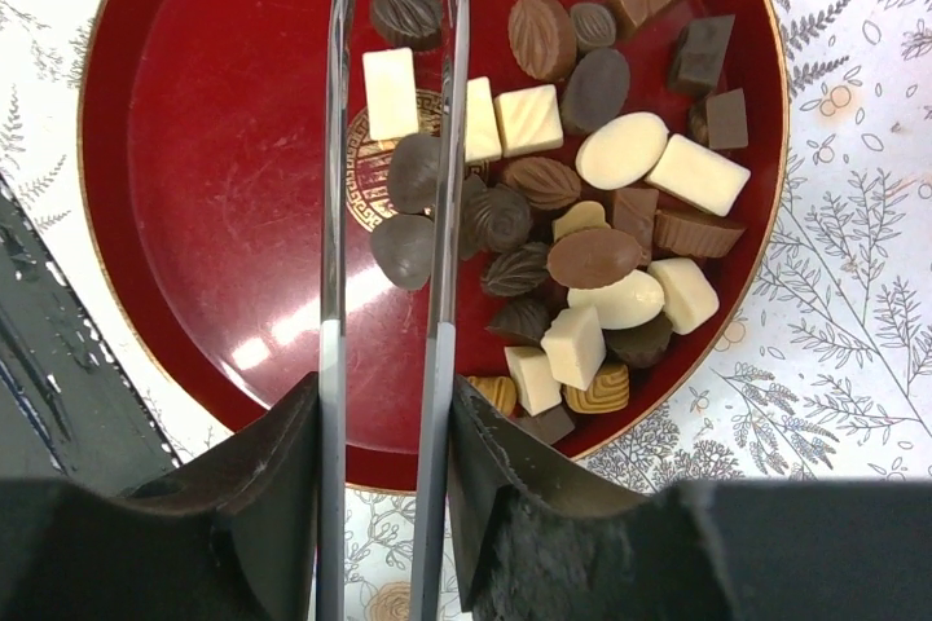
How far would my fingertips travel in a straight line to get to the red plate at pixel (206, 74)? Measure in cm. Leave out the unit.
19.4

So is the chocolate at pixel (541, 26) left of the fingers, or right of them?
right

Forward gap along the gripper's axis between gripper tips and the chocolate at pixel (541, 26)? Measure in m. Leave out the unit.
0.154

